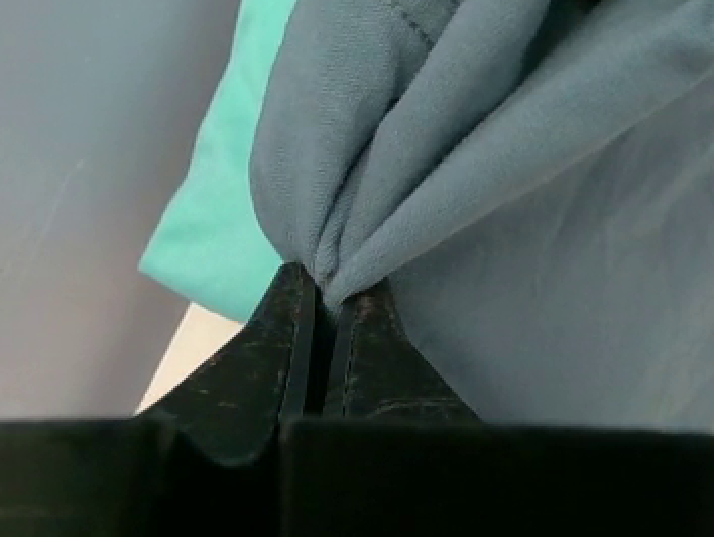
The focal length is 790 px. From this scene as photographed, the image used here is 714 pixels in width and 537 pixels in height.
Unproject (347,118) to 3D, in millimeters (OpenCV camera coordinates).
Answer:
(-1, -24, 125)

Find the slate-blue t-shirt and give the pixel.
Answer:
(606, 152)

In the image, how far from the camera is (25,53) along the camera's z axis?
40.4cm

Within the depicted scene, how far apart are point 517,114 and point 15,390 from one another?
0.446 metres

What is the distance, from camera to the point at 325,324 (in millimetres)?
114

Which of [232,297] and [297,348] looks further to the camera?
[232,297]

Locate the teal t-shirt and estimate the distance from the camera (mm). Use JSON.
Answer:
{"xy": [212, 212], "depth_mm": 424}

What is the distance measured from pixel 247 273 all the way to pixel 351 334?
0.954 ft

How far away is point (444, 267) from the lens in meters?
0.142

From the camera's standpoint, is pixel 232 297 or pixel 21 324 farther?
pixel 21 324

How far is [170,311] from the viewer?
1.748 feet

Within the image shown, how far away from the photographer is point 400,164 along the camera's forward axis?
12.1 cm

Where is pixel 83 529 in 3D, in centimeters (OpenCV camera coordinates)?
(-1.1, 1.1, 3.3)

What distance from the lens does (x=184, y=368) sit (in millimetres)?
520

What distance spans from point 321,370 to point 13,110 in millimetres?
371

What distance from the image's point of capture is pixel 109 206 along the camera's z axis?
1.593ft

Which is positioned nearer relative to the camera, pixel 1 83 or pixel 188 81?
pixel 1 83

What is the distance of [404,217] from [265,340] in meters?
0.029

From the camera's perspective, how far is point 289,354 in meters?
0.101
